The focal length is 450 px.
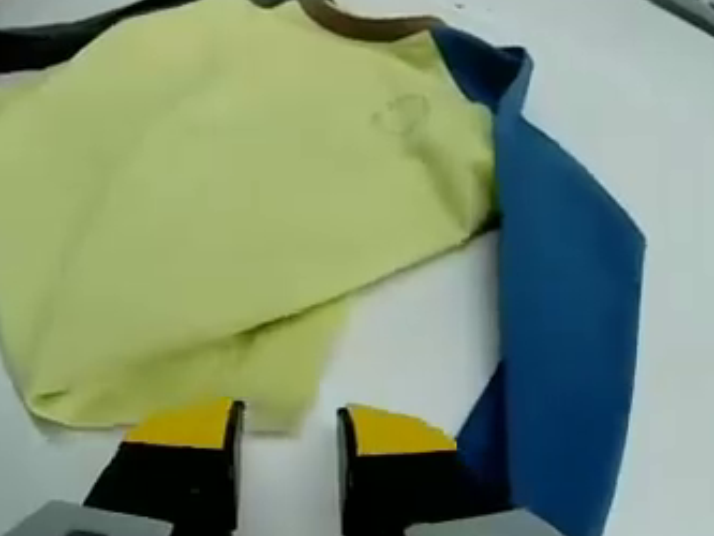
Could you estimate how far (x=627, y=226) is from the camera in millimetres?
189

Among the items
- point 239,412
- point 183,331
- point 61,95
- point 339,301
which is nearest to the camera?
point 239,412

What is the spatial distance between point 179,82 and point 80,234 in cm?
12.2

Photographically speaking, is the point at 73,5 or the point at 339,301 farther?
the point at 73,5

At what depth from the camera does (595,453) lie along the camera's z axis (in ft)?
0.429

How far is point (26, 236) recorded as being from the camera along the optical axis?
0.489 feet

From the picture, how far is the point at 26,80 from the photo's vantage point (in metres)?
0.225

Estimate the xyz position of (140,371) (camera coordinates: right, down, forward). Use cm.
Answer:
(-6.5, 3.4, 12.7)

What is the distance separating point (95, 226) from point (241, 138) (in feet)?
0.270

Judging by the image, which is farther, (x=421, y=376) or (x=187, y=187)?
(x=187, y=187)

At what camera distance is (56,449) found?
11.1 centimetres

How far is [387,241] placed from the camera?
17.8cm

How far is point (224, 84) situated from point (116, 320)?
0.510 ft

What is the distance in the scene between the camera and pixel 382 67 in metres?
0.272

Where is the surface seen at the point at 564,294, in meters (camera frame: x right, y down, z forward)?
(0.082, 0.013, 0.165)

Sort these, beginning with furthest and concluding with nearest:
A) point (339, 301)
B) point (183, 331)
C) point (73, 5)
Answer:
point (73, 5) → point (339, 301) → point (183, 331)

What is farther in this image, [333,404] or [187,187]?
[187,187]

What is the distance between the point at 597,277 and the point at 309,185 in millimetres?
130

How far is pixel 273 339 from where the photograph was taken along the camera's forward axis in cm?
14.5

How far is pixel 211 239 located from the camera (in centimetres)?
16.3

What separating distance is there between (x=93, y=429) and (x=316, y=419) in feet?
0.230

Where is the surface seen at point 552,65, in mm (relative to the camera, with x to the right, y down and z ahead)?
(170, -159, 328)

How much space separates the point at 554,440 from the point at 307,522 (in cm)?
8.1
